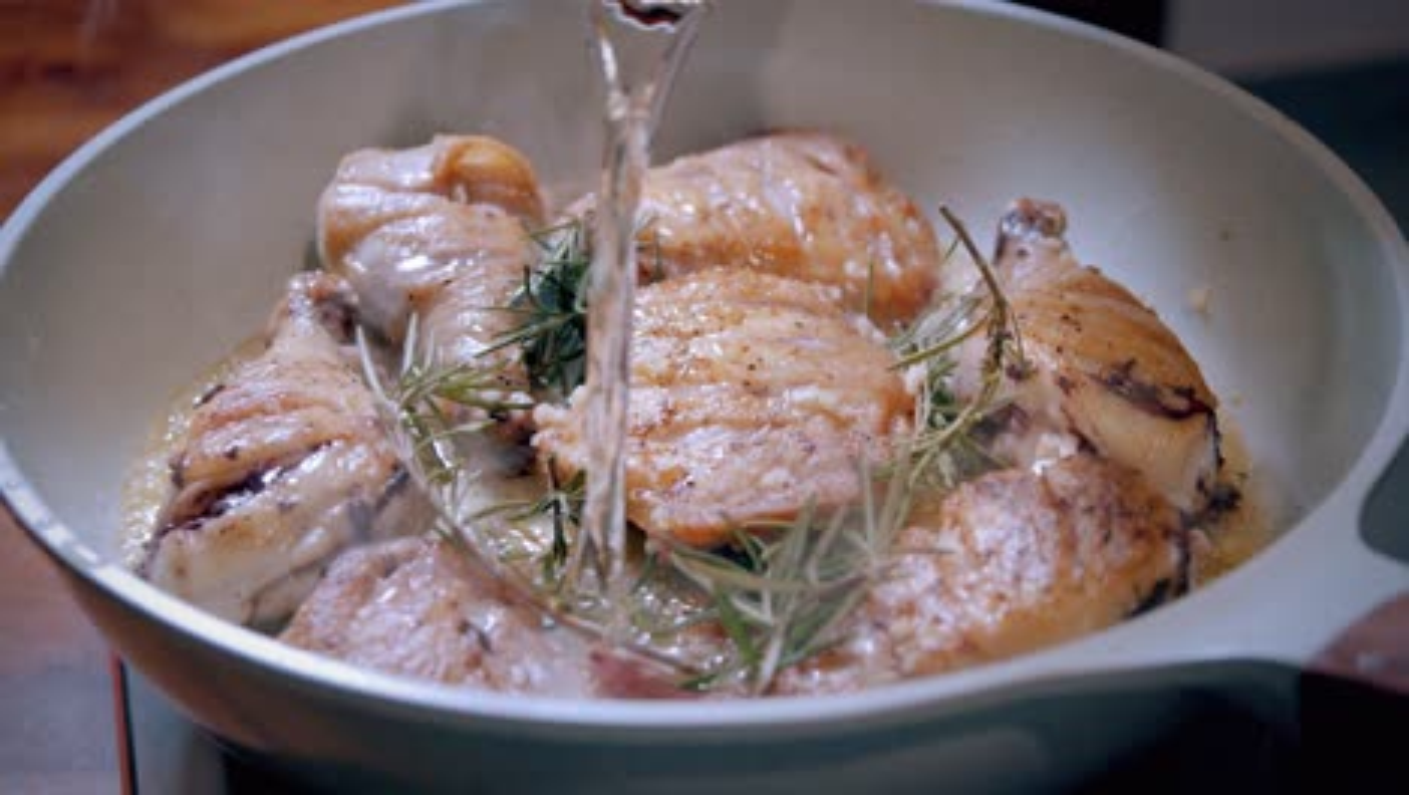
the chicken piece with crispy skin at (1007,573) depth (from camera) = 42 centimeters.
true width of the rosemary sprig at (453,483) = 3 centimeters.
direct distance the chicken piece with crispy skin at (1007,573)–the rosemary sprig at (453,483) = 13 centimeters.
